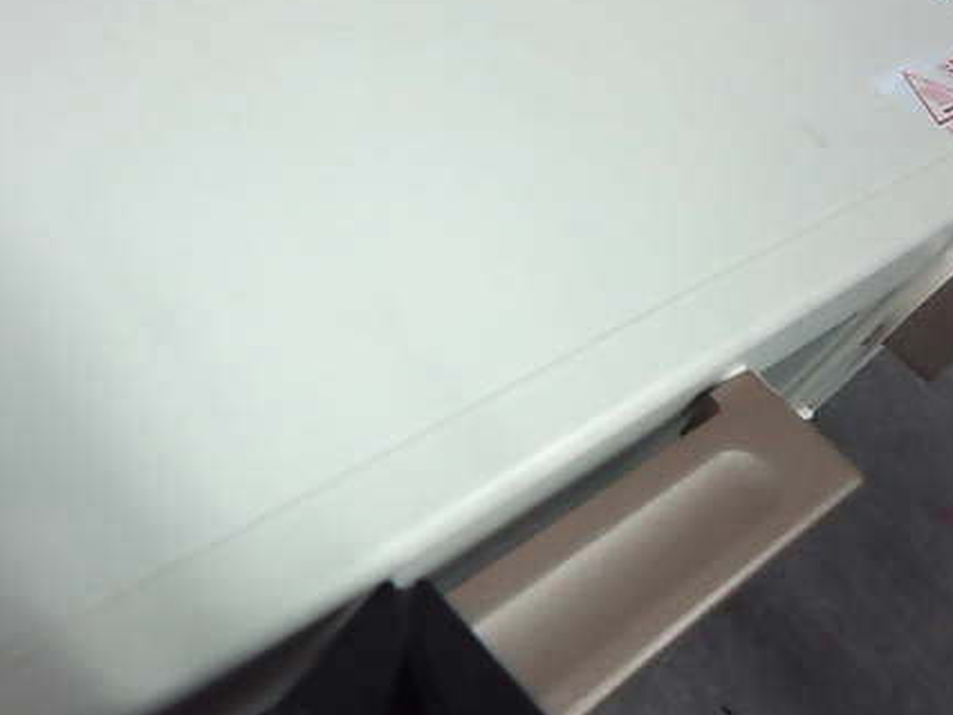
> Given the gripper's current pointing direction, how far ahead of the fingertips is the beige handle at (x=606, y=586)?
Approx. 17 millimeters
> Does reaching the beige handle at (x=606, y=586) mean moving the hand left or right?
Right
